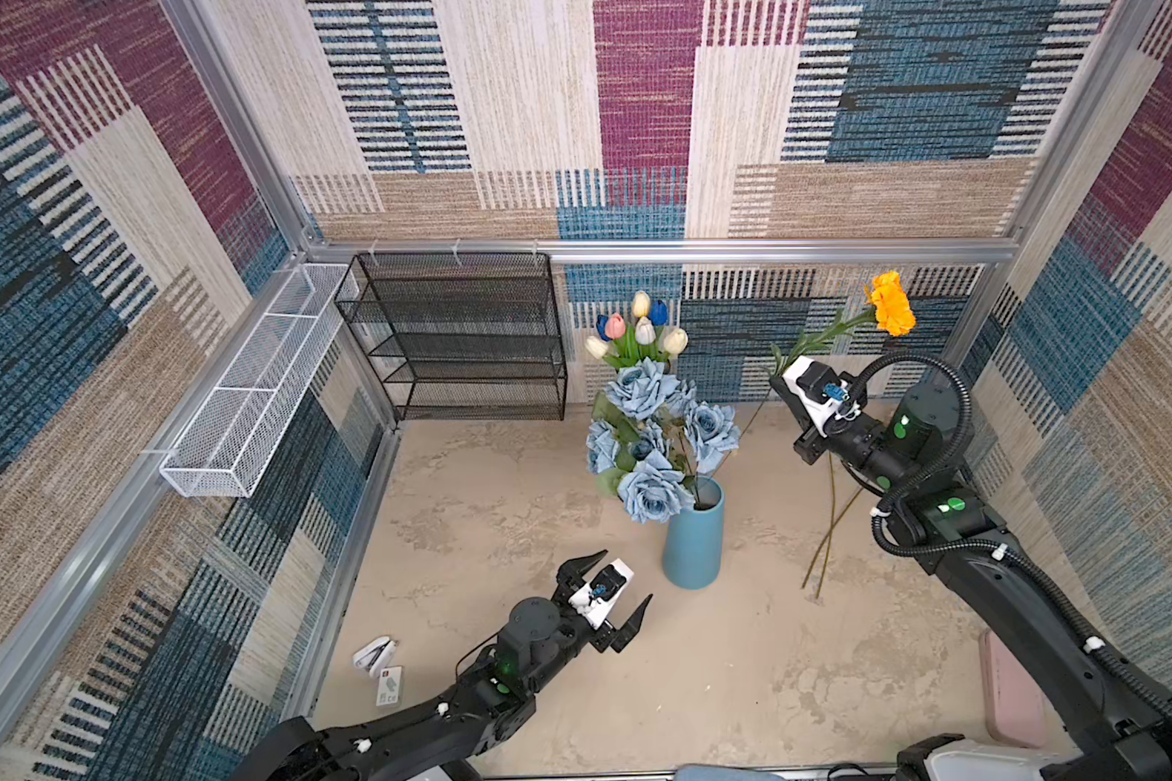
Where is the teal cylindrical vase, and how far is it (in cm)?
(693, 537), 85.5 cm
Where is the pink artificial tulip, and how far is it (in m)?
(615, 328), 0.932 m
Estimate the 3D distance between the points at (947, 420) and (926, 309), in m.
0.706
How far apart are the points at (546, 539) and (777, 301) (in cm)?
63.6
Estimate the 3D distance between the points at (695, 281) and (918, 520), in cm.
66.8
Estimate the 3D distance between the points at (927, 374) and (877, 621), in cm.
60.4
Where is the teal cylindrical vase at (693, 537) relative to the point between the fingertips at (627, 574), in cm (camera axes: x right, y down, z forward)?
10.0, -4.8, 4.3
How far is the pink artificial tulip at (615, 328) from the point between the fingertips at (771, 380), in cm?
33.3
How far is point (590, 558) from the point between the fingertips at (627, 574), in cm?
6.5
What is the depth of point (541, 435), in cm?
118.9
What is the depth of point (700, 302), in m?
1.090
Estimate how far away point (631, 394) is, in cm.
70.0
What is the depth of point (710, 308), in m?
1.102
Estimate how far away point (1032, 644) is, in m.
0.470
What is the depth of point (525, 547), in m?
1.017
